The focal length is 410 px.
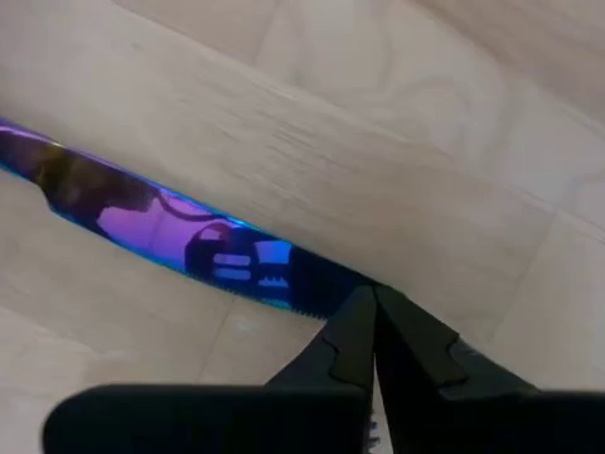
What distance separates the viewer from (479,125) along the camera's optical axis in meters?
0.098

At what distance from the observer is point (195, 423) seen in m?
0.035

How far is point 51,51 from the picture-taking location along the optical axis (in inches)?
4.46

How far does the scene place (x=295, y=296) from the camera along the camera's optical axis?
0.104m

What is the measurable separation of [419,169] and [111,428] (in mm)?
86

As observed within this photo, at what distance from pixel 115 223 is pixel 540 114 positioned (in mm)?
111

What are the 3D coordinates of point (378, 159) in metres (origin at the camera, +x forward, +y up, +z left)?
(0.102, 0.017, -0.020)

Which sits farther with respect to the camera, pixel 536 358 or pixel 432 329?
pixel 536 358

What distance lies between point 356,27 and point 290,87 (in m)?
0.022

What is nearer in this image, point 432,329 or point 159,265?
point 432,329

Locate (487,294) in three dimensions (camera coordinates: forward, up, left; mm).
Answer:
(100, -17, -47)

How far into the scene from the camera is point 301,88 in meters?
0.104

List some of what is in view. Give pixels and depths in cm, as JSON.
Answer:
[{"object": "knife", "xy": [169, 240], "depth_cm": 10.7}]

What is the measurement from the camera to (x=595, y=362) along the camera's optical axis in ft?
0.320

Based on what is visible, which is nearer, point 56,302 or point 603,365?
point 603,365

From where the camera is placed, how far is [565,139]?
0.095 m

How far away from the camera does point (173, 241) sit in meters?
0.107
